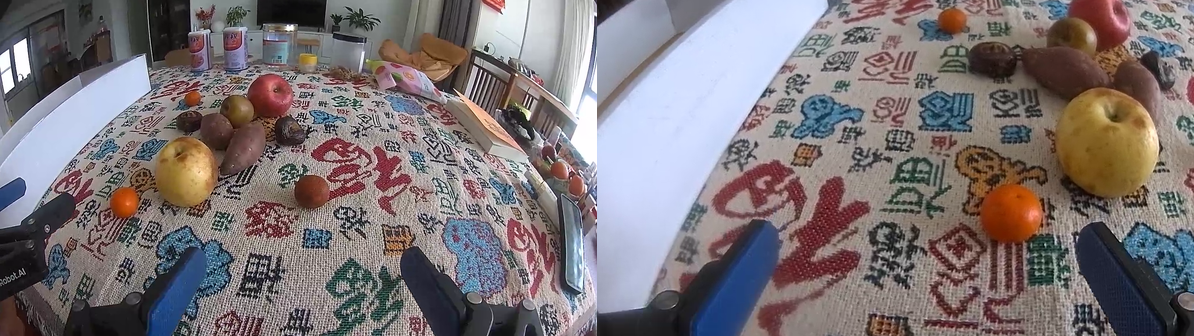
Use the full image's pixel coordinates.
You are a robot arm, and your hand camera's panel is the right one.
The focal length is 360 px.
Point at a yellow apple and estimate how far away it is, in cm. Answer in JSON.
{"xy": [1108, 143], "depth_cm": 17.7}
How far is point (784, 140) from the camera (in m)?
0.27
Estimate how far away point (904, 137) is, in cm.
26.1
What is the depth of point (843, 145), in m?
0.26
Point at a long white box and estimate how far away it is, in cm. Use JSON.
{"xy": [659, 95], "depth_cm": 18.5}
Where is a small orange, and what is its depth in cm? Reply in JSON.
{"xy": [1012, 213], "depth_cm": 17.6}
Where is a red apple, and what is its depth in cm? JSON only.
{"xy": [1102, 16], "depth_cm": 30.1}
